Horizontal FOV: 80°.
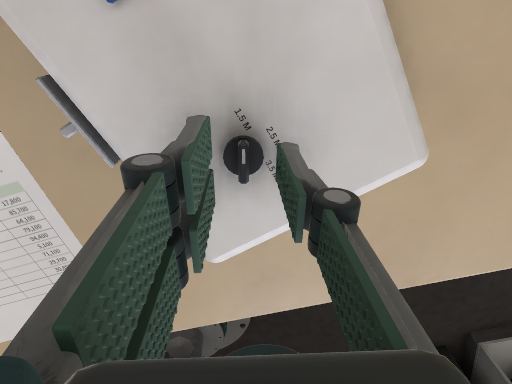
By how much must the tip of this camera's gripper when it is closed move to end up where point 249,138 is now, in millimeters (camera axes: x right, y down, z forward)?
(2, -28, 29)

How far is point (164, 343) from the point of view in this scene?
11.0 centimetres

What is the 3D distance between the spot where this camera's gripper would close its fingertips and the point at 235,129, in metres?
0.05

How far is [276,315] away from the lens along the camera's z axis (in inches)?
57.51

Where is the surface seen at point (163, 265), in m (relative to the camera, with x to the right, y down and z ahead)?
(-0.035, 0.028, 0.117)

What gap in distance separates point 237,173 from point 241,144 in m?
0.03

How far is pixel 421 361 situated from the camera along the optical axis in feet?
0.08

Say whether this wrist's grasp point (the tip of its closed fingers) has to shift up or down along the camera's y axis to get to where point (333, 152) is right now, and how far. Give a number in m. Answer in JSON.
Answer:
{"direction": "up", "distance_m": 0.020}

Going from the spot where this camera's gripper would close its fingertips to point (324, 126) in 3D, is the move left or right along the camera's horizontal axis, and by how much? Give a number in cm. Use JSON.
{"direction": "right", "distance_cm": 5.3}

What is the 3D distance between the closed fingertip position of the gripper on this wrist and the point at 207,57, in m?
0.08

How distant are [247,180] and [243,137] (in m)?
0.03

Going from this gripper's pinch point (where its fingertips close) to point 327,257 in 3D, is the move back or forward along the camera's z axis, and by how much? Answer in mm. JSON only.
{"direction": "back", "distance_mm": 59}

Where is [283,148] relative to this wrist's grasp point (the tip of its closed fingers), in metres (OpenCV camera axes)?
(0.022, -0.018, 0.005)

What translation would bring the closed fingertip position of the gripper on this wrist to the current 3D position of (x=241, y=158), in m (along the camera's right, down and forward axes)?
(-0.003, -0.013, 0.018)

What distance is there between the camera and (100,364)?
0.078 feet

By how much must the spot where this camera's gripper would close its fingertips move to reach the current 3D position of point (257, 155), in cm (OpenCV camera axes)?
(0.7, -1.7, 3.5)

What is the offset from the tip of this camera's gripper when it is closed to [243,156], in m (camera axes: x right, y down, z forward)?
(-0.002, -0.014, 0.017)

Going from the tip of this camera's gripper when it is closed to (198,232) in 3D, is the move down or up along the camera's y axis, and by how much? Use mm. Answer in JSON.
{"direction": "down", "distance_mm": 26}

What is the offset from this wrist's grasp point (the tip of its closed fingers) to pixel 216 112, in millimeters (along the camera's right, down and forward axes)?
(-20, -44, 26)

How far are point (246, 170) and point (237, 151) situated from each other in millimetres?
18
